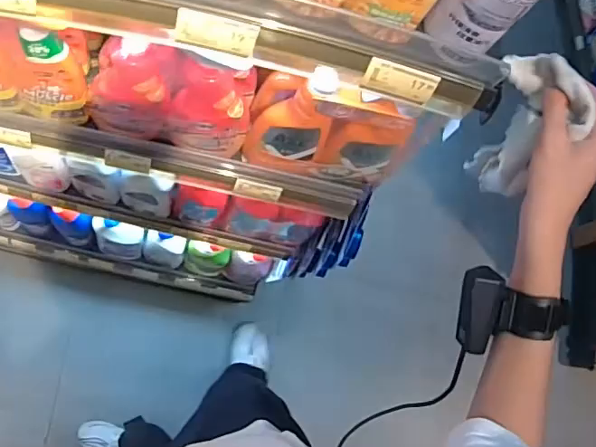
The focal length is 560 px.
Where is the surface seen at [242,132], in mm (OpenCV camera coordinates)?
(-67, -111, 672)

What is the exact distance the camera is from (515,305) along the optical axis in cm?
44.3

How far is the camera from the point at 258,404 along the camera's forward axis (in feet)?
2.456

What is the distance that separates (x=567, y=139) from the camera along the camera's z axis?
42.3cm

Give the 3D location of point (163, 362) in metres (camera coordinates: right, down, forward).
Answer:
(-0.365, 0.391, 1.486)

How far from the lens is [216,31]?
0.419 metres

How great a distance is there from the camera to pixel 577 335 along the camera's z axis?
1.788 m

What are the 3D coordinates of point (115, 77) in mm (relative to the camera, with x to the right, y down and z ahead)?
(-196, -160, 568)

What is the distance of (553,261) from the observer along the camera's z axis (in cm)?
42.4

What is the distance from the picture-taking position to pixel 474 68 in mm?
456

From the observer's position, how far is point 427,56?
44.9 centimetres

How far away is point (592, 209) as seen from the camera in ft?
6.525
